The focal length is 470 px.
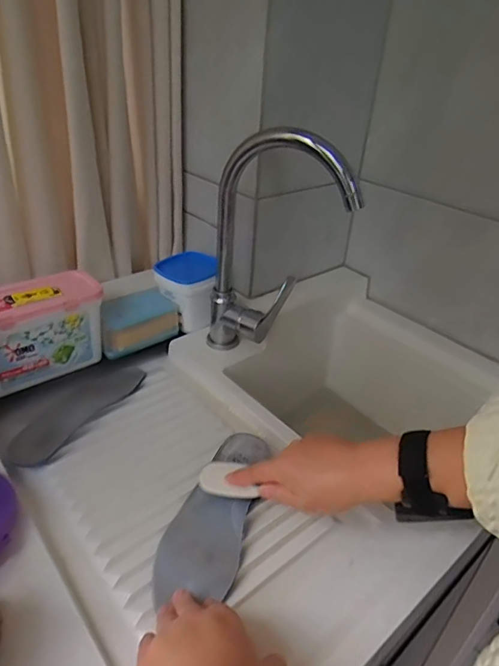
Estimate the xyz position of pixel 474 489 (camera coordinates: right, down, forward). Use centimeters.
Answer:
(16.9, 11.8, 35.3)

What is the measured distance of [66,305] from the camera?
62.7cm

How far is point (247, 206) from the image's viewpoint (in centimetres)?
69.9

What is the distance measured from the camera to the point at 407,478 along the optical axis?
15.14 inches

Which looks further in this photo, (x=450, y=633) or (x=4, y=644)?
(x=450, y=633)

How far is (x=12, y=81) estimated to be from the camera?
585 mm

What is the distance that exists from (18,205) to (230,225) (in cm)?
29.6

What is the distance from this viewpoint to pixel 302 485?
1.422 feet

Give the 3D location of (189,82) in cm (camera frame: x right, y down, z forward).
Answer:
(-9.0, -37.8, 70.8)

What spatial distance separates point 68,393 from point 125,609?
0.334m

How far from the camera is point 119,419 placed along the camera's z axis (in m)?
0.621

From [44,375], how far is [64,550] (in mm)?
265

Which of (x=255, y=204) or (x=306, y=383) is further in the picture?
(x=306, y=383)

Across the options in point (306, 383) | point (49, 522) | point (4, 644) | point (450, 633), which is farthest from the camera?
point (450, 633)

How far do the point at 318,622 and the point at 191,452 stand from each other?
0.244m

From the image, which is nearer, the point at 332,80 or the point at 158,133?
the point at 332,80

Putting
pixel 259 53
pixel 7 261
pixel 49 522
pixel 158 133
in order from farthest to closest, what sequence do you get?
pixel 158 133, pixel 7 261, pixel 259 53, pixel 49 522

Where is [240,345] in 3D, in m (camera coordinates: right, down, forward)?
(-0.015, 0.021, 0.756)

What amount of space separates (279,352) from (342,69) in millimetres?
482

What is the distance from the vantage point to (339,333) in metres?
0.847

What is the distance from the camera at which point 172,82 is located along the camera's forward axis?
2.364ft

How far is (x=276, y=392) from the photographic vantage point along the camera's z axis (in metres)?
0.946

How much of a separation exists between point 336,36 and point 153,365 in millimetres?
533
